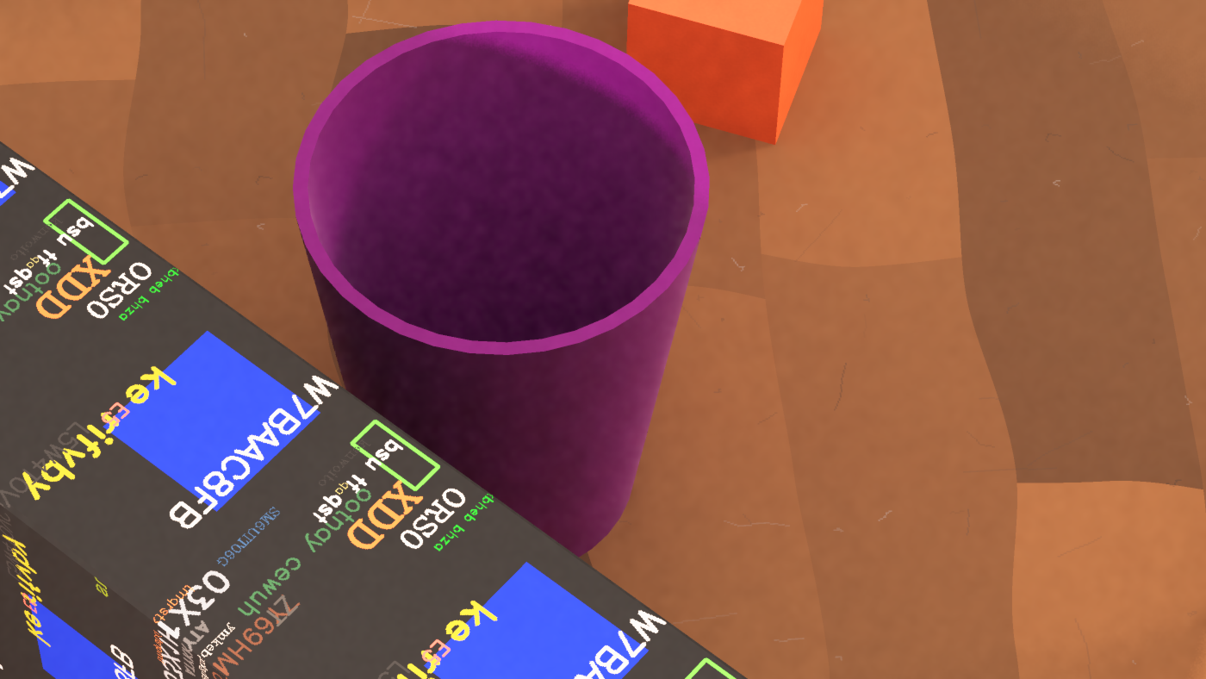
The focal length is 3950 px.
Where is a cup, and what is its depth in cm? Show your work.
Pixel: (507, 245)
Edges: (297, 217), (677, 321)
Span in pixels = sqrt((677 - 297)^2 + (321 - 217)^2) = 394 px
Physical span ≈ 8.0 cm
Depth = focal length * physical span / span in pixels = 3950 * 8.0 / 394 = 80.2 cm
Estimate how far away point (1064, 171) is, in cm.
93.5
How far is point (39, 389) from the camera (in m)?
0.681
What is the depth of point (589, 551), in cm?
87.3
